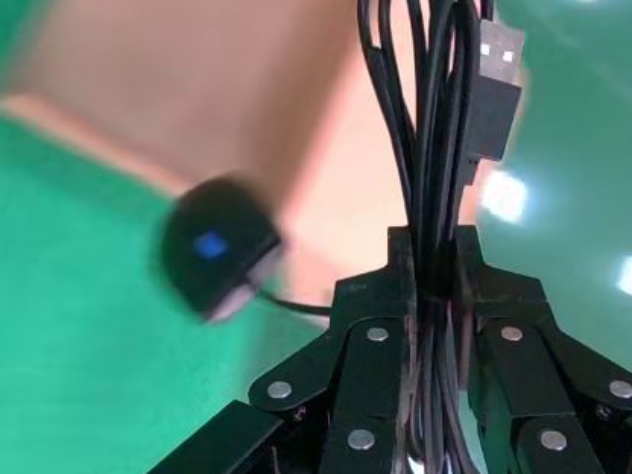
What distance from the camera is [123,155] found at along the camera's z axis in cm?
41.7

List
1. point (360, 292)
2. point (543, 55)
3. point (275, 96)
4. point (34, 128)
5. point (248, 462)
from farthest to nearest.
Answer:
point (543, 55)
point (275, 96)
point (34, 128)
point (360, 292)
point (248, 462)

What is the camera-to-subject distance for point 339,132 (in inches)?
18.53

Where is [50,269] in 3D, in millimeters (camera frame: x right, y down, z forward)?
(-154, 19, 409)

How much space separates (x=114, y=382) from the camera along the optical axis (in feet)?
1.423

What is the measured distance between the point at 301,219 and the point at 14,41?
7.80 inches

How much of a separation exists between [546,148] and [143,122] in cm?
38.8

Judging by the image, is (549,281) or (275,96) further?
(549,281)

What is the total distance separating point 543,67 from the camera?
61.5cm

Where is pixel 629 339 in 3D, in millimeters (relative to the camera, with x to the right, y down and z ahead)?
(370, 121, 742)

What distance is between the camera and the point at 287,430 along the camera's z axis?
9.8cm

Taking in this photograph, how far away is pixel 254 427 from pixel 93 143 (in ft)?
1.128

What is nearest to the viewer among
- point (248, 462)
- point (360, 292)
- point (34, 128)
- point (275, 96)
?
point (248, 462)

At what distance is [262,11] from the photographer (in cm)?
45.8

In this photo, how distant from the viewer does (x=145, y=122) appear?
0.425 m

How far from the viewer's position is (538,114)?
619mm

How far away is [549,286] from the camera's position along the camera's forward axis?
0.652 meters

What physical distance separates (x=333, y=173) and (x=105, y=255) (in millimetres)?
160

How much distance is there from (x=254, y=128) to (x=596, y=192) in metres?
0.403

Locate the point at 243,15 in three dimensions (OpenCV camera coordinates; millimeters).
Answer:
(-47, -147, 452)

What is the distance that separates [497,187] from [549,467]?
542mm

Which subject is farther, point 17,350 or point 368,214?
point 368,214
